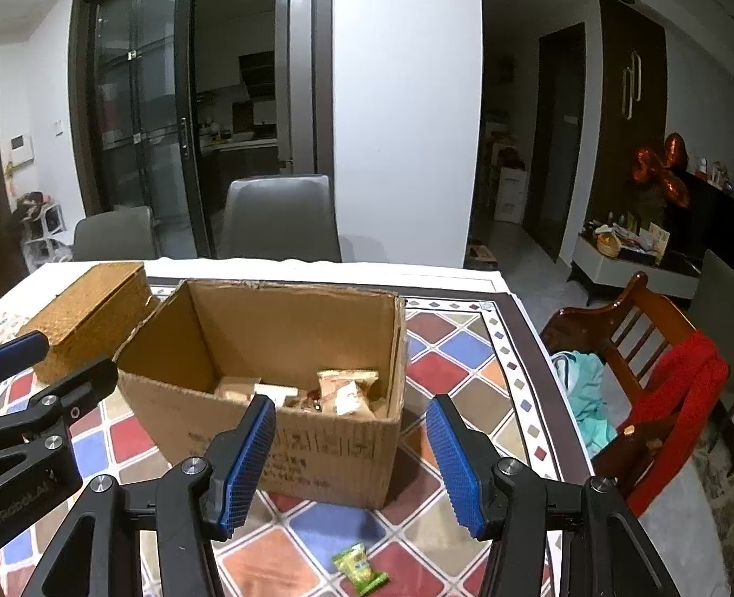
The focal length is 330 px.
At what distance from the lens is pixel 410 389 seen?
0.406 m

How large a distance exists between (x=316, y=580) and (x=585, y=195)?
263.4cm

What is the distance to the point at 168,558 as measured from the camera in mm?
40

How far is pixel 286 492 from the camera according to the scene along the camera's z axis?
0.876ft

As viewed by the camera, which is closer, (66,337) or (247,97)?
(66,337)

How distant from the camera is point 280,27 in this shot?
3.892 feet

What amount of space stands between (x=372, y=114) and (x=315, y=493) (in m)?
1.309

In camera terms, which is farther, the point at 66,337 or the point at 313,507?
the point at 66,337

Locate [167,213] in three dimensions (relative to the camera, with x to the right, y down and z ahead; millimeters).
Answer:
(-1122, -493, 1610)

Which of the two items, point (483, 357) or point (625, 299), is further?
point (625, 299)

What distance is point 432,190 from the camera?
135.5 cm

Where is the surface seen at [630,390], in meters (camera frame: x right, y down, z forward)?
(0.570, 0.188, 0.532)

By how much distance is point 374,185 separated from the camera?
1359mm

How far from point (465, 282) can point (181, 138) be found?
4.953 feet

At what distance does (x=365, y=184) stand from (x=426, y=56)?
618mm

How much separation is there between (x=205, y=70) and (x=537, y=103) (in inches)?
138.82

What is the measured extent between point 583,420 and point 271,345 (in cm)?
61.7

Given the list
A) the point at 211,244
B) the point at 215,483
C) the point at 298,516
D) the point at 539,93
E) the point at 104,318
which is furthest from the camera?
the point at 539,93

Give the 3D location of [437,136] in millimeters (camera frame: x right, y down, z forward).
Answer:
(292, -657, 1228)

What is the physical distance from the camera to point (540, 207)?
2.928 m

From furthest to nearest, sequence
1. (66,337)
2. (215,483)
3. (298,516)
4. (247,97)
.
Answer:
(247,97) > (66,337) > (298,516) > (215,483)

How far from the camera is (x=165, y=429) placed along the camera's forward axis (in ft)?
0.772

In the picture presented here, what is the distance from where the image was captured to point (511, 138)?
126.57 inches
